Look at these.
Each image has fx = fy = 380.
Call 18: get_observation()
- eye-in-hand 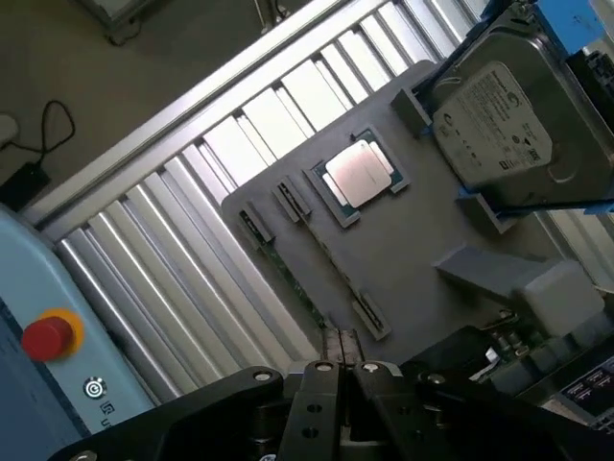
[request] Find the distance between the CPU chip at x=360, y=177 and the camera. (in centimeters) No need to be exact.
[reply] 29
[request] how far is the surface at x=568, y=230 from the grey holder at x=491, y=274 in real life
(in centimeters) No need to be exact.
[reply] 14
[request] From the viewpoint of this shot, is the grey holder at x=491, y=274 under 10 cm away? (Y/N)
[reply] N
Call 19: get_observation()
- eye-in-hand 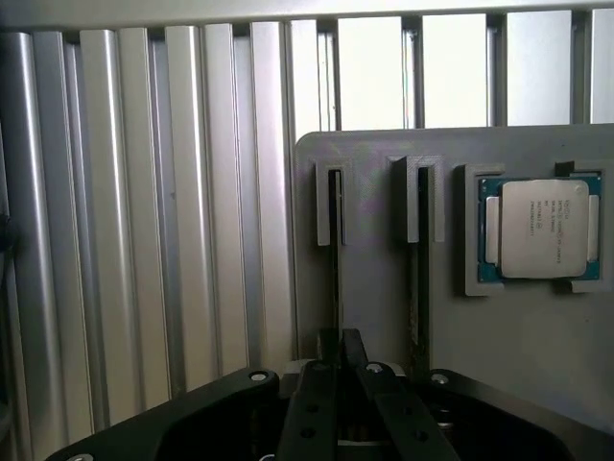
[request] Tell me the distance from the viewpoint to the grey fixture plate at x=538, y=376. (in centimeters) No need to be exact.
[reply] 18
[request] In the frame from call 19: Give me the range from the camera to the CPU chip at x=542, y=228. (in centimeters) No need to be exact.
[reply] 16
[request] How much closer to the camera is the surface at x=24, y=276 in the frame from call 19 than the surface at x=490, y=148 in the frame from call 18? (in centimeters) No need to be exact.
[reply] 5
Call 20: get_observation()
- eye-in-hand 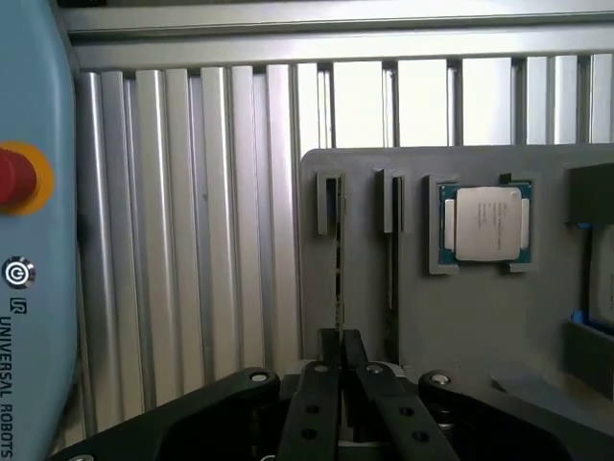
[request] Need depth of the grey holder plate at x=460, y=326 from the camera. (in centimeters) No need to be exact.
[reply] 23
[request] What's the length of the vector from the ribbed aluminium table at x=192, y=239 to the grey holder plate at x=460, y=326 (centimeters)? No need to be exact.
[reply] 18
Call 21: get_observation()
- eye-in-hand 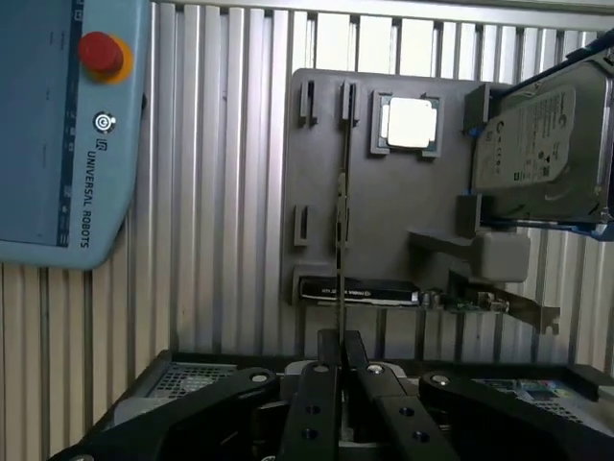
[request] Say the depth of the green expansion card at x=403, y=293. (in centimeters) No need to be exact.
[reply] 29
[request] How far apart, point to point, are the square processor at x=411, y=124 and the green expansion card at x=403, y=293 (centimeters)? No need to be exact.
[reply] 15
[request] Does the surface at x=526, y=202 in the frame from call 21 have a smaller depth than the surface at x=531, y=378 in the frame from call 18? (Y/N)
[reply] Y
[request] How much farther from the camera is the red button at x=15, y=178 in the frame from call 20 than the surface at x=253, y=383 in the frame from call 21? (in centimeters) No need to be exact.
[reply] 8
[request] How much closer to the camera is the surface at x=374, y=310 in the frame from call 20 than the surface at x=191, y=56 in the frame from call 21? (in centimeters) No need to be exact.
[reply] 11
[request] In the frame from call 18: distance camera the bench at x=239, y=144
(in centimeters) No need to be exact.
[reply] 31
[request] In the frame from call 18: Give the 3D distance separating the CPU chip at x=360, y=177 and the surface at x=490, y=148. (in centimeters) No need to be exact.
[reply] 9
